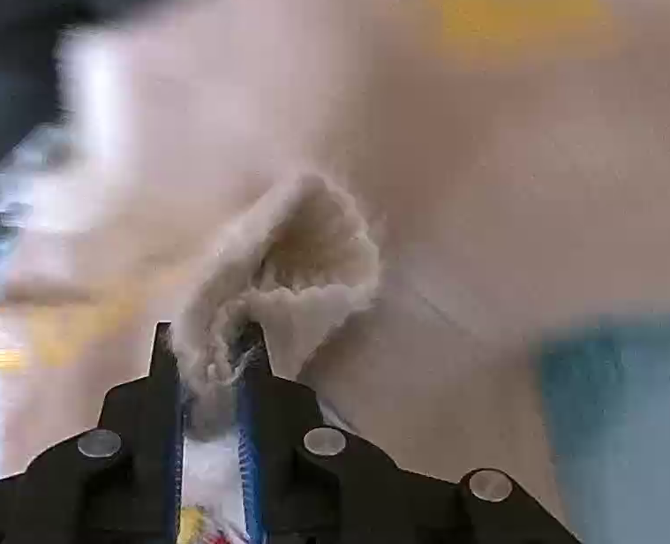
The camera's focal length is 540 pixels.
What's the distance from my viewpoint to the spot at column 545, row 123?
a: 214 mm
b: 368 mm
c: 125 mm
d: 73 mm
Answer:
c
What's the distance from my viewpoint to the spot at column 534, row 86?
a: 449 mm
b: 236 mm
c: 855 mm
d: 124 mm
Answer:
d
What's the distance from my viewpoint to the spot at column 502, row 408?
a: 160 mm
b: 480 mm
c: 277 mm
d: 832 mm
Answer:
a
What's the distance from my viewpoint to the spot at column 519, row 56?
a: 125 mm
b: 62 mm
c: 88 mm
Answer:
a
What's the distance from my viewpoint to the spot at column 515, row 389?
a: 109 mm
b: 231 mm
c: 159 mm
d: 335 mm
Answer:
c
